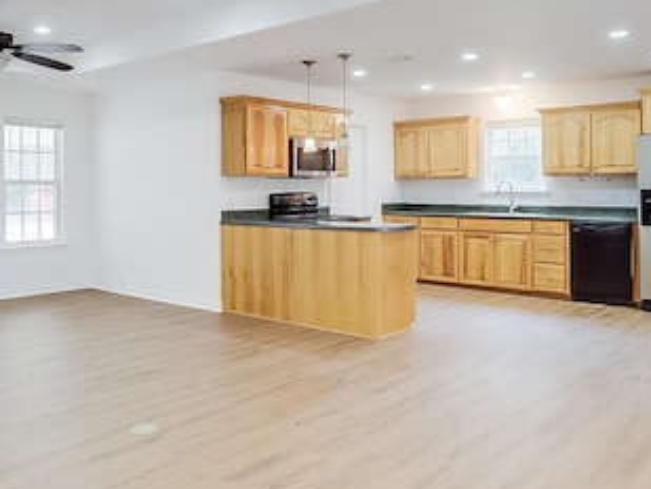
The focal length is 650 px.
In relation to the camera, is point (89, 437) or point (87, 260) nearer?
point (89, 437)

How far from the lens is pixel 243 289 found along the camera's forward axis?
6729 millimetres

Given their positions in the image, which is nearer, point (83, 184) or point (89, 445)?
point (89, 445)

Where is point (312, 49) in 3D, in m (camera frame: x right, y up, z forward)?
(-0.13, 1.78, 5.83)

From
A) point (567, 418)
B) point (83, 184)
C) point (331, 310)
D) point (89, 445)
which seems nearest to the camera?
point (89, 445)

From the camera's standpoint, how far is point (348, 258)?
5.90 m

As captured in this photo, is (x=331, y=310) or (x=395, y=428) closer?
(x=395, y=428)

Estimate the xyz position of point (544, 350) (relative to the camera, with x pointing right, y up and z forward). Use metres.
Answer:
(1.71, -0.83, 5.47)

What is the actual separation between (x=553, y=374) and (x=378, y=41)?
2.98m

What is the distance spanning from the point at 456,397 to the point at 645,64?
4.70 metres

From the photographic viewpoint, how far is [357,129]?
8978mm

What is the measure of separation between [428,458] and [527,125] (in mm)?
6570

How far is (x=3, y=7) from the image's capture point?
16.4ft

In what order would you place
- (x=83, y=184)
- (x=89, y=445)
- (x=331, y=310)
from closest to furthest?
(x=89, y=445) → (x=331, y=310) → (x=83, y=184)

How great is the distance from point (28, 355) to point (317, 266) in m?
2.64

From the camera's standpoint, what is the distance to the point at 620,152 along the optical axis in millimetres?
7834

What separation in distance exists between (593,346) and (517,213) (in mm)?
3310

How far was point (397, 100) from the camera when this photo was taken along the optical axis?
31.6 feet

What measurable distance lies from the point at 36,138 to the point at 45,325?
2.90 metres

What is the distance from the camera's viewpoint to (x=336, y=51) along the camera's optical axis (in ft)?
19.6

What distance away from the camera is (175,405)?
3.92 metres

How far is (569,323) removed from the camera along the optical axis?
6.56m

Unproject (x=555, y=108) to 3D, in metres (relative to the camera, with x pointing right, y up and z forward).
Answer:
(2.78, 1.69, 8.30)
